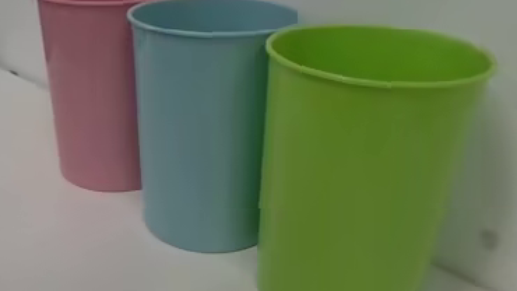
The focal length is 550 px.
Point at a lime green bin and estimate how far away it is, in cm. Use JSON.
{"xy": [361, 157], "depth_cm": 37.6}
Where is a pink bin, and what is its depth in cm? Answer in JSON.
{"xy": [85, 35], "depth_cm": 56.6}
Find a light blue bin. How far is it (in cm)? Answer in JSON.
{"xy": [200, 83], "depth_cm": 46.4}
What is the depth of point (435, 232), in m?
0.435
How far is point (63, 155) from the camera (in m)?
0.678
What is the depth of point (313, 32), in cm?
46.6
